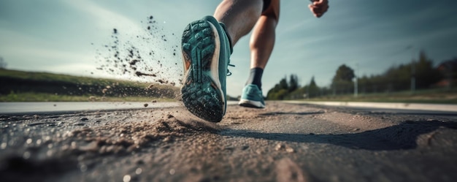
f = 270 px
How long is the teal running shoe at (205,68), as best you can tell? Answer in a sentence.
The estimated length of the teal running shoe at (205,68) is 28.0 cm.
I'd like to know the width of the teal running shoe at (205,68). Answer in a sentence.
A grasp on the teal running shoe at (205,68) requires a jaw opening of about 11.5 cm.
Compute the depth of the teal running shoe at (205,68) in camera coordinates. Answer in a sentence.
From the viewpoint of this photo, the teal running shoe at (205,68) is 72.1 cm away.
